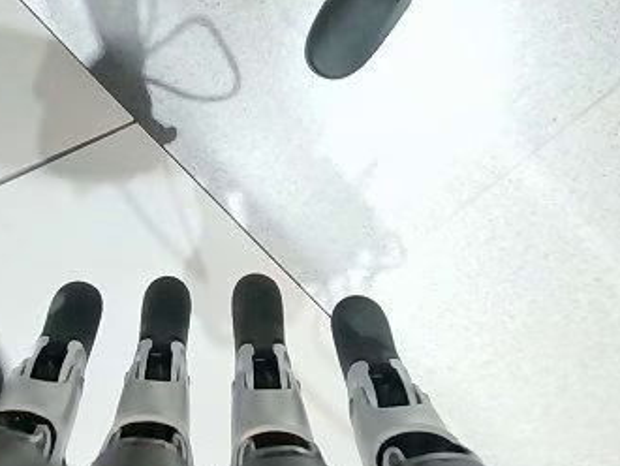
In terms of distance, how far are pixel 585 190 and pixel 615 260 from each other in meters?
0.083

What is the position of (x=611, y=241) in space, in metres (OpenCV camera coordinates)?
(0.291, 0.013, 0.654)

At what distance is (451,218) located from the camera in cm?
64.2

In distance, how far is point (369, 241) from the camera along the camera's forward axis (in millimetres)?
645

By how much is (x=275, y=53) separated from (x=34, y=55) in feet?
0.766

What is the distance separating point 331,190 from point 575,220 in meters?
0.239

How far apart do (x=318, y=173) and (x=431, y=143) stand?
0.110 m

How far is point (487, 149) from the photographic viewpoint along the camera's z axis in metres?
0.623

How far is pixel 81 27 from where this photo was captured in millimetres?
560

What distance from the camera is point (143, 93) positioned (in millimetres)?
582

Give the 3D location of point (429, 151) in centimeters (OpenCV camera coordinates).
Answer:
(11.3, -7.9, 62.0)

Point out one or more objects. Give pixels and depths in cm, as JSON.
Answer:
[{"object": "pale floor", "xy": [589, 280], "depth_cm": 66.6}]

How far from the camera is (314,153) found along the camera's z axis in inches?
24.16

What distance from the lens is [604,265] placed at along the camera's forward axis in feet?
2.172

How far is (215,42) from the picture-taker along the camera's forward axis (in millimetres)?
575
